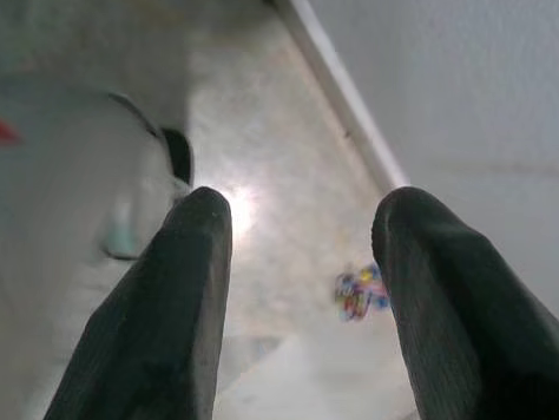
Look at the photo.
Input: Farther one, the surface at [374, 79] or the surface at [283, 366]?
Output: The surface at [283, 366]
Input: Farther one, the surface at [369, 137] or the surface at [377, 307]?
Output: The surface at [377, 307]
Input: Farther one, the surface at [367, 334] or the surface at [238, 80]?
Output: The surface at [367, 334]
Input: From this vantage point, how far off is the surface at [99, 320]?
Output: 6.2 cm
